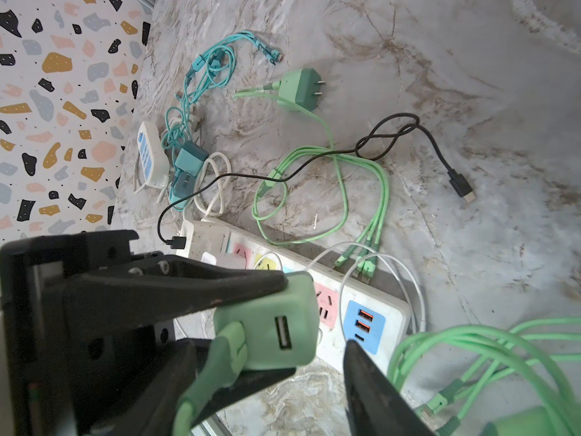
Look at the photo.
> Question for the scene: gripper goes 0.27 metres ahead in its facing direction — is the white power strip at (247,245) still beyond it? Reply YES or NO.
NO
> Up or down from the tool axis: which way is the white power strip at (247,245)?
down
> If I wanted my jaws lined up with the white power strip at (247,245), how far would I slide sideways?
left 0.032 metres
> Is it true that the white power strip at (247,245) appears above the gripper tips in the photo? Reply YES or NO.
YES
